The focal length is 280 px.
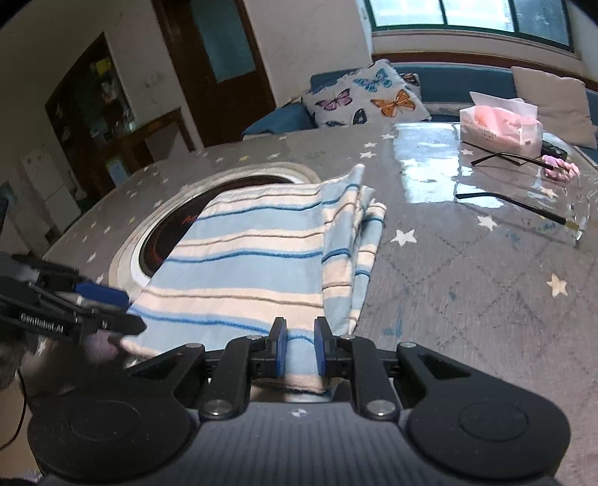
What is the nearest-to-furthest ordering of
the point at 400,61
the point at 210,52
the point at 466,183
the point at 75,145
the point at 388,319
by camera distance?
the point at 388,319
the point at 466,183
the point at 400,61
the point at 210,52
the point at 75,145

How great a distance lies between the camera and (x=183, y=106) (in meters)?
2.166

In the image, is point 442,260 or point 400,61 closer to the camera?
point 442,260

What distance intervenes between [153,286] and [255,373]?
0.668 feet

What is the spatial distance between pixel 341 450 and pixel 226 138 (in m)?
2.818

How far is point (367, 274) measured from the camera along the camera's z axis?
20.4cm

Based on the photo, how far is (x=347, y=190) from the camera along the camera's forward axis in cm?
23.0

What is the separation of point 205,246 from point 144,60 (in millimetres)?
2890

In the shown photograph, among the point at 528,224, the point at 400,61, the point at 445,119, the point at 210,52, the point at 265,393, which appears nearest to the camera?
the point at 265,393

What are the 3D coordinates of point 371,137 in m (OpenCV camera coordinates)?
(0.129, -0.216, 0.444)

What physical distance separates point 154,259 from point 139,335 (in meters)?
0.145

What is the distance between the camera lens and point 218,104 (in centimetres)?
225.9

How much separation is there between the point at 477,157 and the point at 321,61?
1.811 m

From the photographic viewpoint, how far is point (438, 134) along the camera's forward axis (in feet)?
1.312

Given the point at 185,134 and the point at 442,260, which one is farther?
the point at 185,134

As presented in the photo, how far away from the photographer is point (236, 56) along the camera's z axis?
2021 millimetres

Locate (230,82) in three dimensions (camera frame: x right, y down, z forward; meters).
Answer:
(-0.614, -1.606, 2.082)

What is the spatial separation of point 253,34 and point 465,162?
207.2cm

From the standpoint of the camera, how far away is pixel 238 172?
1.533ft

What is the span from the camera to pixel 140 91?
7.004ft

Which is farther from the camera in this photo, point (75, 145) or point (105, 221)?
point (75, 145)

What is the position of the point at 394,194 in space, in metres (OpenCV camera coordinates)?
(0.105, -0.072, 0.286)

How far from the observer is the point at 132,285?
28.7cm
